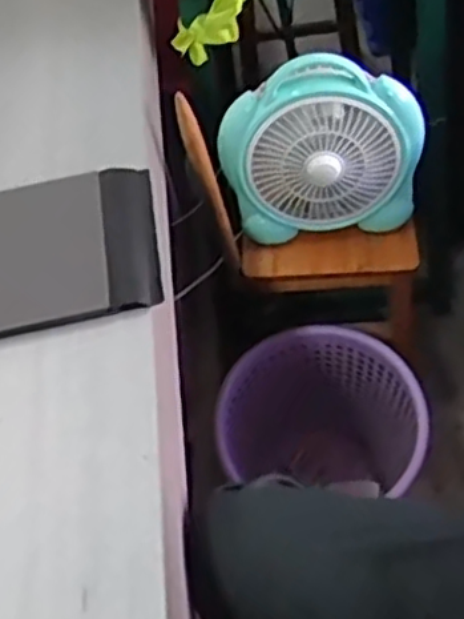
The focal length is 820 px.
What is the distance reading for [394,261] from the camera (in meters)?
1.038

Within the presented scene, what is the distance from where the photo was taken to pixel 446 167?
1.201 meters

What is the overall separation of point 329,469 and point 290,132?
60.8 centimetres

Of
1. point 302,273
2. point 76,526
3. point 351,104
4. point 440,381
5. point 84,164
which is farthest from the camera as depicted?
point 440,381

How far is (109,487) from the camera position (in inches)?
23.33

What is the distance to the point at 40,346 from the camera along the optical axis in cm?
65.9

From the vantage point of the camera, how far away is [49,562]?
0.571m

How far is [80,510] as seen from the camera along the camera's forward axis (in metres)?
0.588

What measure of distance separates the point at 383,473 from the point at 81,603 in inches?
31.97

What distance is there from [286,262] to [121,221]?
373 mm

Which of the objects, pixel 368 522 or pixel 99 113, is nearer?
pixel 368 522

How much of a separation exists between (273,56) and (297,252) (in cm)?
86.2

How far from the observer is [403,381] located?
3.642ft

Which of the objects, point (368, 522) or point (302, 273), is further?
point (302, 273)

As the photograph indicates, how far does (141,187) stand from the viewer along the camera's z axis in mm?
731

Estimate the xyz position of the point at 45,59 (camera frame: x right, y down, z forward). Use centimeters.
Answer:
(-19.8, -26.5, 85.9)

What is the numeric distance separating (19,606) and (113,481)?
97 mm

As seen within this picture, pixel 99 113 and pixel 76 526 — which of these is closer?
pixel 76 526

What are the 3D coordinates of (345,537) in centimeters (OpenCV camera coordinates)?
(8.4, 16.8, 63.1)

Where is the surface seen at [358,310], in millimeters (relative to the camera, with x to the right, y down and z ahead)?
(214, 1, 1394)

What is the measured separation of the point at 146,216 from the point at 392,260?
436 mm

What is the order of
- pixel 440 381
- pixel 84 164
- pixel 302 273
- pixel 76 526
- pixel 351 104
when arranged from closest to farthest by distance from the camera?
pixel 76 526 < pixel 84 164 < pixel 351 104 < pixel 302 273 < pixel 440 381

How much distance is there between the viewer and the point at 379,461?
4.216 ft
